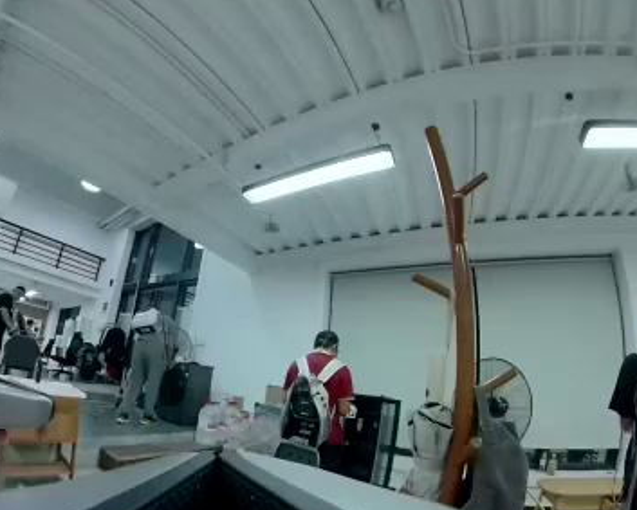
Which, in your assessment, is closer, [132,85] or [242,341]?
[132,85]

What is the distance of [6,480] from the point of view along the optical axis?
607mm

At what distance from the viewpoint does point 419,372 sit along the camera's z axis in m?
2.89

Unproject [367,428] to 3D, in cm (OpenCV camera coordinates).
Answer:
(53.3, 151.7, 223.9)

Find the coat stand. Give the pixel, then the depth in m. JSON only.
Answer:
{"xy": [461, 339], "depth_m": 0.469}

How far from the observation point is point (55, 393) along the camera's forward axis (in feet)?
3.51

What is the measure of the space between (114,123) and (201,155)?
759 millimetres

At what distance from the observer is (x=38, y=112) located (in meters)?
1.37

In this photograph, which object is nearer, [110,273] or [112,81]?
[112,81]

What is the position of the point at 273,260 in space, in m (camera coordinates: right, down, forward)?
(-0.635, 0.067, 3.940)

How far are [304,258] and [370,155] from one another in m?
2.12

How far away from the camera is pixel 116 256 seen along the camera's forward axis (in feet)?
19.79

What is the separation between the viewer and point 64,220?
5.32 metres

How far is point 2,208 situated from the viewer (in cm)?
388.3

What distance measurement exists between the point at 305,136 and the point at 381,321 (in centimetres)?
222.2

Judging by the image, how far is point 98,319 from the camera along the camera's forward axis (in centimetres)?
524.9

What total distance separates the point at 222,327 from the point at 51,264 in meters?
5.53

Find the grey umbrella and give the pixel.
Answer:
(498,473)

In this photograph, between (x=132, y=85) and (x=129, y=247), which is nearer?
(x=132, y=85)
